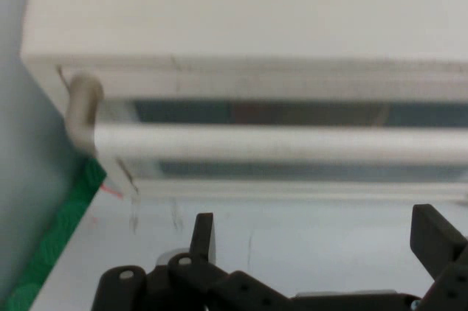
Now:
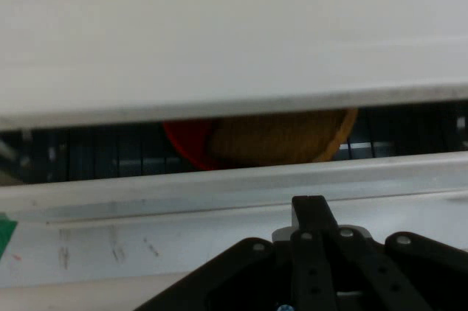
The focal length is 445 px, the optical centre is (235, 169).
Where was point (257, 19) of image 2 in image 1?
[337, 18]
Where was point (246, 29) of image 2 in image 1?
[329, 24]
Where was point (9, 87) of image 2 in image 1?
[179, 48]
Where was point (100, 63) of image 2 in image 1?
[236, 38]
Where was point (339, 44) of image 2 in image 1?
[388, 38]
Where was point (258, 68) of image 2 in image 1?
[335, 49]
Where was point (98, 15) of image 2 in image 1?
[236, 9]
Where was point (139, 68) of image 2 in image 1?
[260, 43]
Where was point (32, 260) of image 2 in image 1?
[107, 223]
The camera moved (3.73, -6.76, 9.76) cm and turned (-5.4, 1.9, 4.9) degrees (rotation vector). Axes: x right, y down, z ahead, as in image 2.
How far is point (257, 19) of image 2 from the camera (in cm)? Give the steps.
Same point in image 1: (337, 18)
Lens distortion: small
Without the rotation = (337, 18) rotated by (5.4, -1.9, -4.9) degrees = (310, -37)
Shift in y = -37 − 19 = -56 px
Pixels from centre = -37 − 169 = -206 px
Depth = (focal length × move down − pixels from centre × move ahead) / shift = (445 × (-6.76) − (-206) × 9.76) / (-56) = (-3008.2 − (-2010.56)) / (-56) = -997.64 / (-56) = 17.8 cm
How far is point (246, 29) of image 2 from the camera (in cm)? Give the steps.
Same point in image 1: (329, 24)
Lens distortion: small
Without the rotation = (329, 24) rotated by (5.4, -1.9, -4.9) degrees = (302, -30)
Shift in y = -30 − 29 = -59 px
Pixels from centre = -30 − 169 = -199 px
Depth = (focal length × move down − pixels from centre × move ahead) / shift = (445 × (-6.76) − (-199) × 9.76) / (-59) = (-3008.2 − (-1942.24)) / (-59) = -1065.96 / (-59) = 18.1 cm
